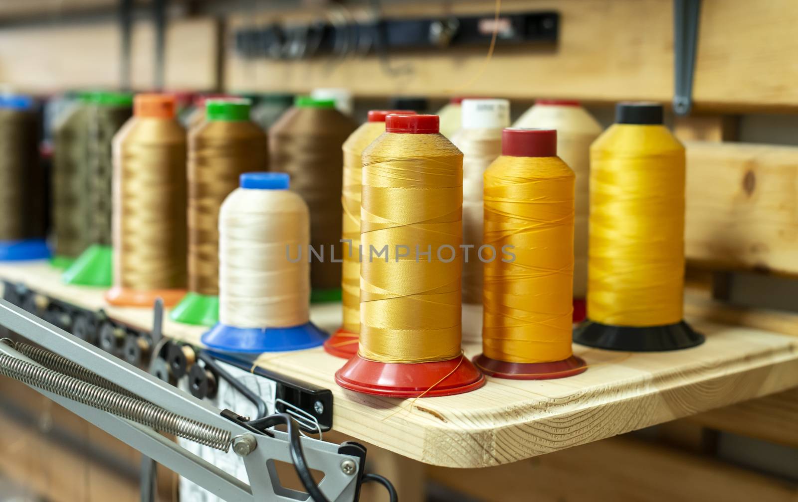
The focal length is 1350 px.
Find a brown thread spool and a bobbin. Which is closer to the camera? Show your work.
Brown thread spool: pixel (207, 196), depth: about 96.4 cm
Bobbin: pixel (409, 373), depth: about 78.3 cm
Compare the depths: 78.3 < 96.4
Answer: bobbin
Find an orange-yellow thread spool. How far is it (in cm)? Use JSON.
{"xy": [529, 260], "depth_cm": 80.4}
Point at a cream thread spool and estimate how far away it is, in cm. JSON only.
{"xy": [579, 162], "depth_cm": 94.3}
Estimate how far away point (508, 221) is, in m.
0.81
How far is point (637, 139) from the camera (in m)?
0.87
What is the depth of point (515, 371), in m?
0.82
